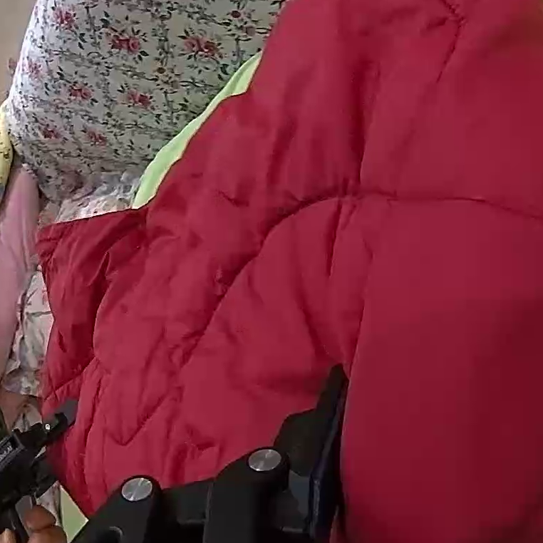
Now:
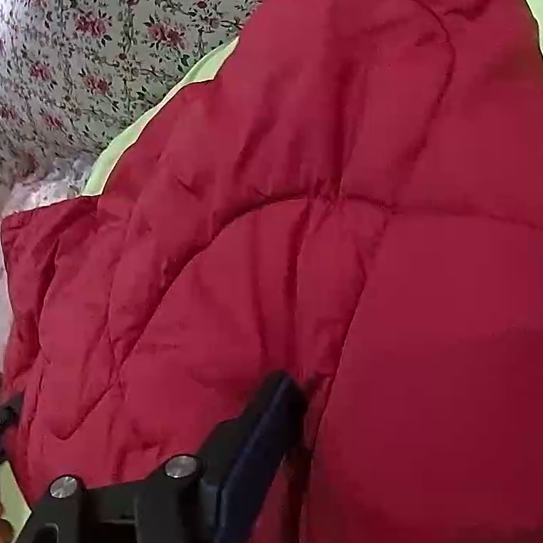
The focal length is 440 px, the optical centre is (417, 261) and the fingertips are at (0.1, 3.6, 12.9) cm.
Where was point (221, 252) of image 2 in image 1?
[268, 258]
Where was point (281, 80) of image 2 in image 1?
[301, 83]
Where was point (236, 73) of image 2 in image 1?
[264, 81]
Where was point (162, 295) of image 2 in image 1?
[217, 303]
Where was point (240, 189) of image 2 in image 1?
[276, 195]
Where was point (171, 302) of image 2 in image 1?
[224, 309]
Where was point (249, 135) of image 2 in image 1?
[277, 140]
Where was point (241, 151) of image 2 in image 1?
[272, 157]
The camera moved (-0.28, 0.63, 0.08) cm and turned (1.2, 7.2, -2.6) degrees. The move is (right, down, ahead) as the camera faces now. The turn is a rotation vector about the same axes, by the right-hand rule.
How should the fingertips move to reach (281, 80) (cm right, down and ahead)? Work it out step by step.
In image 1: (301, 83)
Lens distortion: too large to triangulate
Estimated depth: about 13.9 cm
Right of the camera: about -4.7 cm
Down from the camera: about -6.3 cm
From the fingertips = (right, down, depth) - fingertips = (-4.7, -6.3, 13.9) - (0.1, 3.6, 12.9) = (-4.8, -9.9, 1.0) cm
Is that point where the fingertips would close? no
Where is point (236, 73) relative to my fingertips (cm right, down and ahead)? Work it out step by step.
In image 1: (264, 81)
Lens distortion: too large to triangulate
Estimated depth: about 15.4 cm
Right of the camera: about -7.2 cm
Down from the camera: about -7.5 cm
From the fingertips = (right, down, depth) - fingertips = (-7.2, -7.5, 15.4) - (0.1, 3.6, 12.9) = (-7.3, -11.1, 2.5) cm
Is that point where the fingertips would close? no
